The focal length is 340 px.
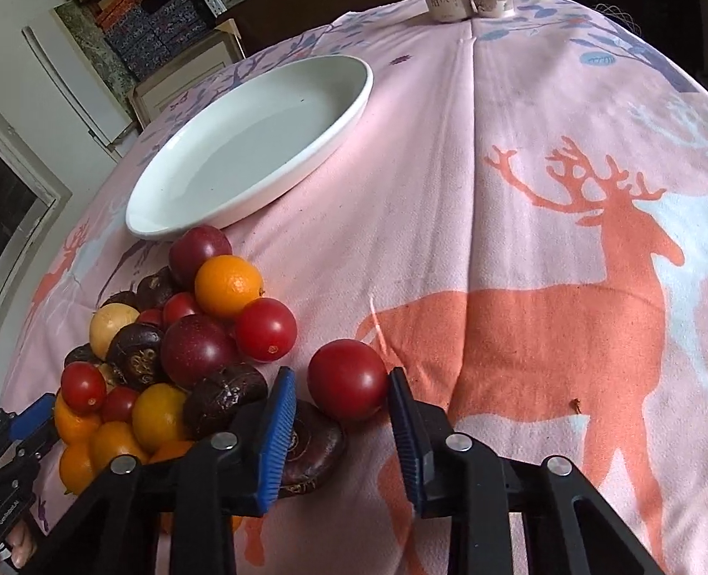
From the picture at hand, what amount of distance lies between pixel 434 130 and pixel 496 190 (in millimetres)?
77

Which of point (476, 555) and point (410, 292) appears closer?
point (476, 555)

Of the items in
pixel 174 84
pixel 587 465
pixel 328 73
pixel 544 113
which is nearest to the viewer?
pixel 587 465

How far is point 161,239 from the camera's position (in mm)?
213

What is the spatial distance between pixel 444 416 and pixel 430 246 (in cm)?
9.2

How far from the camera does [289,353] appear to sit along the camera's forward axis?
0.16 meters

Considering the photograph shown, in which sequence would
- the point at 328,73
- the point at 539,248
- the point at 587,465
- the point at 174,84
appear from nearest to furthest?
the point at 587,465
the point at 539,248
the point at 328,73
the point at 174,84

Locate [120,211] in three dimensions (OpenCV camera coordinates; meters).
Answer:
(-0.311, -0.103, 0.374)

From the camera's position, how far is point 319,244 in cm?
19.4

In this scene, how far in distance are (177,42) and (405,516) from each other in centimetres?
174.2

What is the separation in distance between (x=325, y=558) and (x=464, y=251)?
5.52 inches

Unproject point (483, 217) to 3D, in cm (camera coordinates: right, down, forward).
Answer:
(6.4, -3.4, 15.8)

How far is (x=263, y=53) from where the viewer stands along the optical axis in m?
0.55

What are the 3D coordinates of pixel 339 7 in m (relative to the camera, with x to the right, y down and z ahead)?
(-0.043, -0.994, 0.915)

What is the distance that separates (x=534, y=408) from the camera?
0.10m

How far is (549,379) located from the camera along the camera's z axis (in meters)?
0.10

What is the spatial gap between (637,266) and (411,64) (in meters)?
0.29

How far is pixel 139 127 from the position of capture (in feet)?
4.37

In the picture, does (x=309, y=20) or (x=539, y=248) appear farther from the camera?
(x=309, y=20)

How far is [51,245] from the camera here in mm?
950

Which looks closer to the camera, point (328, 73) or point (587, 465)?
point (587, 465)

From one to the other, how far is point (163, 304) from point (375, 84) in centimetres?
26.8

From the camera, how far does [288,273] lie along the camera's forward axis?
19.0cm
